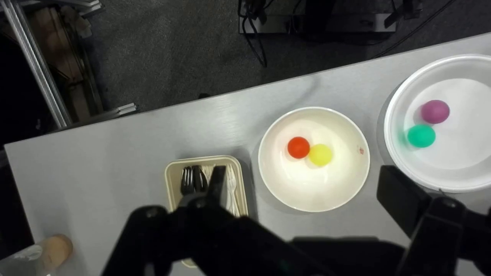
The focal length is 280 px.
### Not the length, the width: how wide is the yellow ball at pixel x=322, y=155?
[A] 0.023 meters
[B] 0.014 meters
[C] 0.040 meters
[C] 0.040 meters

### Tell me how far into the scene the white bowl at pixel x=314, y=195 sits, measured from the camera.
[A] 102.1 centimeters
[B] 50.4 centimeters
[B] 50.4 centimeters

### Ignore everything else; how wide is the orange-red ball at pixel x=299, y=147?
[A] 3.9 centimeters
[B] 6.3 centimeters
[A] 3.9 centimeters

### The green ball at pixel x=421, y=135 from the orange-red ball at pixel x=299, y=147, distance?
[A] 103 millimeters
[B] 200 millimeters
[B] 200 millimeters

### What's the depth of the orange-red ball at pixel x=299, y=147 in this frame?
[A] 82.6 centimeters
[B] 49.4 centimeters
[B] 49.4 centimeters

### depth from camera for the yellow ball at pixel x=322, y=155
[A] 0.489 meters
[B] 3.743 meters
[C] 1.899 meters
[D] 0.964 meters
[A] 0.489 meters

